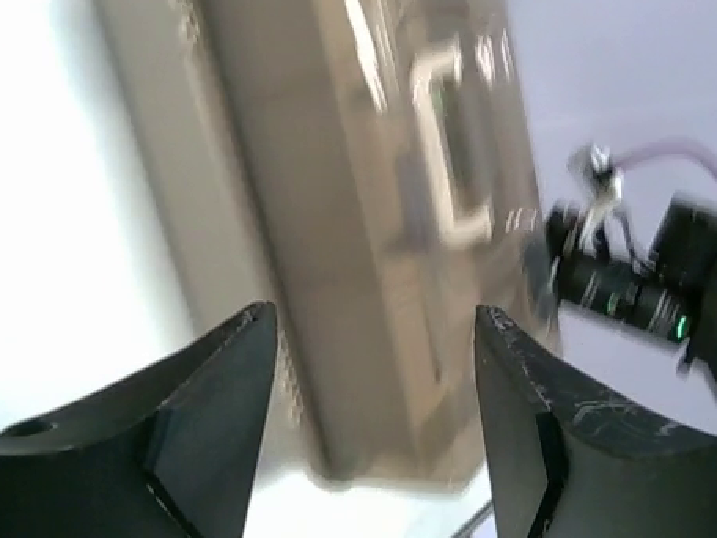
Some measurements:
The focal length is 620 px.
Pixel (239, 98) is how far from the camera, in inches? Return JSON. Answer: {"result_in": 14.3}
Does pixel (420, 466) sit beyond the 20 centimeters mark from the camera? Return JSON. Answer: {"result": true}
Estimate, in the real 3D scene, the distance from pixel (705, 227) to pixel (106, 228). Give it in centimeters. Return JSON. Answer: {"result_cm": 43.4}
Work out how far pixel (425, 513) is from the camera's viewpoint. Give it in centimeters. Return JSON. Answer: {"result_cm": 69.5}
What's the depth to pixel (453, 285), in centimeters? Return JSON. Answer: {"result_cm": 38.5}
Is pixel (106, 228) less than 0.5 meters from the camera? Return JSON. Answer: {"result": true}
